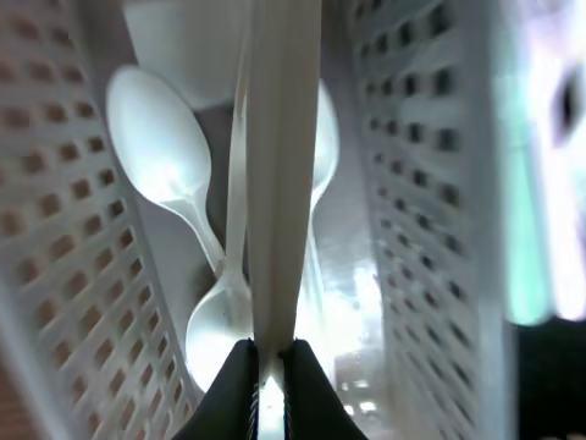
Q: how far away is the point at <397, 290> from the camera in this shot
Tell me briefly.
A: The camera is separated from the point at <397, 290> by 17.4 centimetres.
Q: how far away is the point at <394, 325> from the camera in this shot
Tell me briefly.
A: The camera is separated from the point at <394, 325> by 18.8 centimetres.
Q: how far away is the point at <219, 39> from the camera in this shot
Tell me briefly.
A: The camera is separated from the point at <219, 39> by 15.7 centimetres.
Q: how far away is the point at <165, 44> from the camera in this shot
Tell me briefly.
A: The camera is separated from the point at <165, 44> by 15.6 centimetres.
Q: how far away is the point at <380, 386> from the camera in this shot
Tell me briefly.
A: The camera is separated from the point at <380, 386> by 21.2 centimetres.
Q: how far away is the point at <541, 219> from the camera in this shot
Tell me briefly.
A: The camera is separated from the point at <541, 219> by 17.4 centimetres.
